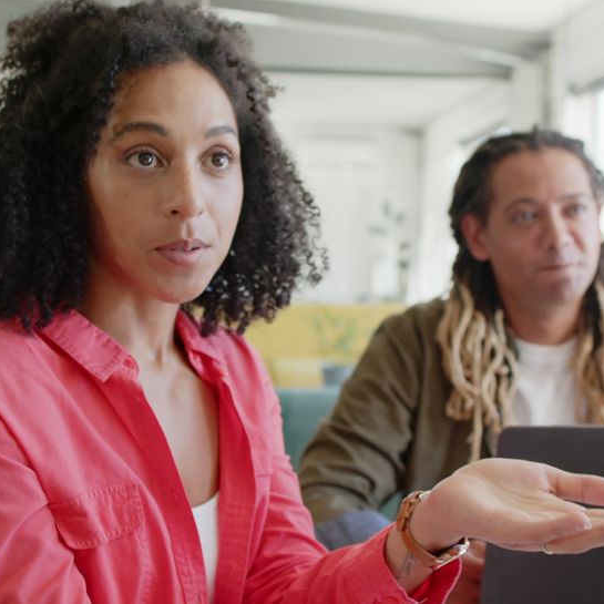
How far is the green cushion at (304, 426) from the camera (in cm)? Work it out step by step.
Edges: (296, 389), (296, 471)
Real span: about 22.4 cm
Span in pixels = 471 - 389 = 82 px
Focal length: about 970 px
Depth = focal length * real span / span in pixels = 970 * 22.4 / 82 = 265.0 cm
